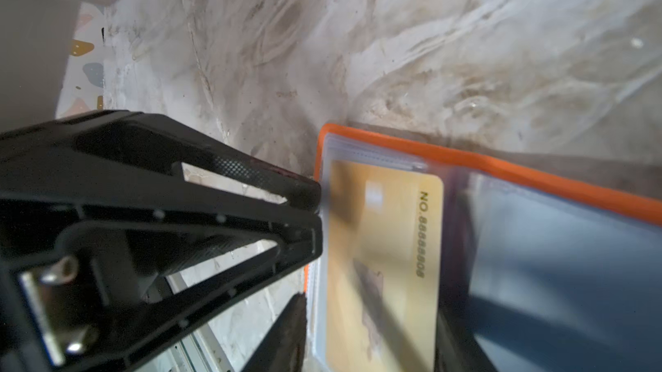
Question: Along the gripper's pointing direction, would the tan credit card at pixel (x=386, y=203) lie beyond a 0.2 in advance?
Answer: Yep.

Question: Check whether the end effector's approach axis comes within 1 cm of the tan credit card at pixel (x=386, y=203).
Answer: Nope.

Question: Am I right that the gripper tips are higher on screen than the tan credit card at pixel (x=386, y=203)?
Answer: Nope.

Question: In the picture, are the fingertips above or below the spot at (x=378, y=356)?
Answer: Above.

